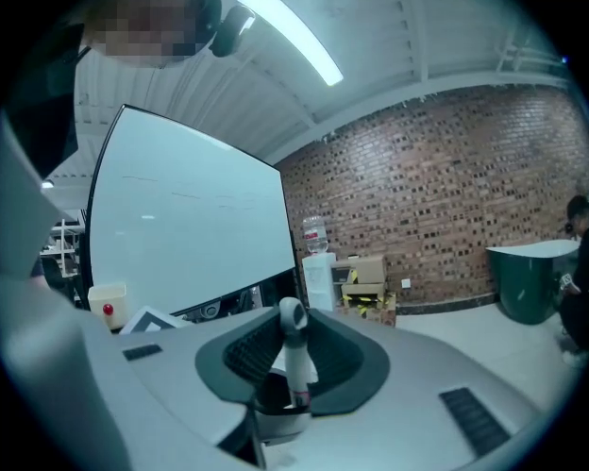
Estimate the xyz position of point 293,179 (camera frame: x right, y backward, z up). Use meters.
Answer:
(-0.022, -2.130, 0.872)

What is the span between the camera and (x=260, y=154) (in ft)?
8.516

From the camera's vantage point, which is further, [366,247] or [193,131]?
[366,247]

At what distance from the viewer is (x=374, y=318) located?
1115 mm

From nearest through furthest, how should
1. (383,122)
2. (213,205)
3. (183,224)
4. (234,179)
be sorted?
1. (183,224)
2. (213,205)
3. (234,179)
4. (383,122)

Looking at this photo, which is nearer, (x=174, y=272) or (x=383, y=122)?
(x=174, y=272)

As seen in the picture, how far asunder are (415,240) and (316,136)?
189.3cm

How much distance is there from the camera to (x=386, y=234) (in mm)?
1400

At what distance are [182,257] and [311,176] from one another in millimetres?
1858

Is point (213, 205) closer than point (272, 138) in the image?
Yes

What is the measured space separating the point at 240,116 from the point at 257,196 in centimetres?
171.2

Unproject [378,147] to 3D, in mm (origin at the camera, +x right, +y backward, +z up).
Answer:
(985, -1368, 1030)

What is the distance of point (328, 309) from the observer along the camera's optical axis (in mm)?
1430

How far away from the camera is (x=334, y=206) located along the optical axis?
1752 millimetres

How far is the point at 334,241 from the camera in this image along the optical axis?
1777mm

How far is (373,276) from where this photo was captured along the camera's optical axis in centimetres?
119.4

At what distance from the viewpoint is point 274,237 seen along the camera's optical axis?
3.321 ft

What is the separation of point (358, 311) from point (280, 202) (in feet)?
4.097

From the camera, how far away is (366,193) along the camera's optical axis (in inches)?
59.15

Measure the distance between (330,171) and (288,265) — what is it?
4.507 feet

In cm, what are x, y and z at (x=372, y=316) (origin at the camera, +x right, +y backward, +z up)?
(72.3, -112.6, -75.8)

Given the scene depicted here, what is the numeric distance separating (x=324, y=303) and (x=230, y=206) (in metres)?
1.346

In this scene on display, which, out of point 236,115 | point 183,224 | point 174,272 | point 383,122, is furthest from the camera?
point 236,115
